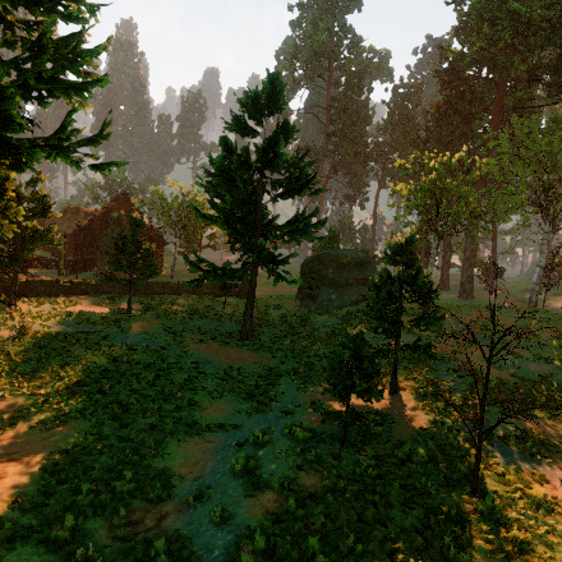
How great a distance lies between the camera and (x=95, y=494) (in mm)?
10652

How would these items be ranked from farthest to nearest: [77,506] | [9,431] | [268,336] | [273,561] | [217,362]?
[268,336], [217,362], [9,431], [77,506], [273,561]

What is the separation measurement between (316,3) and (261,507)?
72608 mm

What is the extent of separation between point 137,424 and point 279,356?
8.47m

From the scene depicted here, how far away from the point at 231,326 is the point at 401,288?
503 inches

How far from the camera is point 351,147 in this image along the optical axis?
61.7 metres

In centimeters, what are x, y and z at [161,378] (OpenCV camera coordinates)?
(-519, 421, 1775)

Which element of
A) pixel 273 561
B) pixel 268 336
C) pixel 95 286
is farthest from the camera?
pixel 95 286

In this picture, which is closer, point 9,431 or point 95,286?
point 9,431

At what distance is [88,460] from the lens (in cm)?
1213

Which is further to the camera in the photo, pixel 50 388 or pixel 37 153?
pixel 50 388

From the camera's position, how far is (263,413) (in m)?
15.3

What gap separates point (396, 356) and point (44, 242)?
1887 centimetres

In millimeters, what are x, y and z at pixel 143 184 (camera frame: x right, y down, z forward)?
(-23899, -16835, 70152)

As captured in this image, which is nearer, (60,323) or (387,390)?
(387,390)

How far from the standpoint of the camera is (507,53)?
37.2 meters

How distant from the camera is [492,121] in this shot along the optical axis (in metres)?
38.3

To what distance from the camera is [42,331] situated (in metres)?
19.7

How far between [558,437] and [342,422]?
23.2 feet

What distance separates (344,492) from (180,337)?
14104mm

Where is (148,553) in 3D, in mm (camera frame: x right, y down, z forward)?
(-2721, 5585, 8515)

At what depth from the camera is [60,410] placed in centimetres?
1444

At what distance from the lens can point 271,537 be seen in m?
8.05
